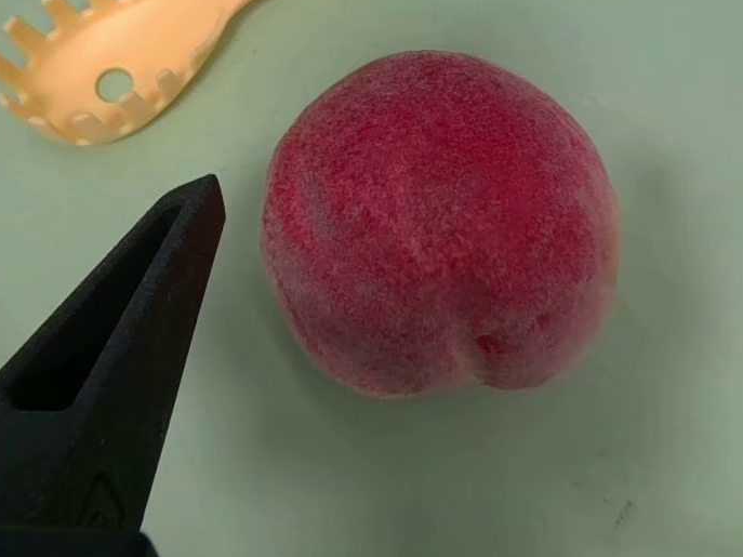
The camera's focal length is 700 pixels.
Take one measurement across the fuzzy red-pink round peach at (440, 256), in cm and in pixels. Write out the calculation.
Actual size ≈ 6.1 cm
Edges: (427, 51), (449, 385)
Size in pixels = √((449 − 427)² + (385 − 51)²) = 335 px
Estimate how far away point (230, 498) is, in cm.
16.0
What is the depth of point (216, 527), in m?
0.158
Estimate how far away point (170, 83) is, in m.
0.175
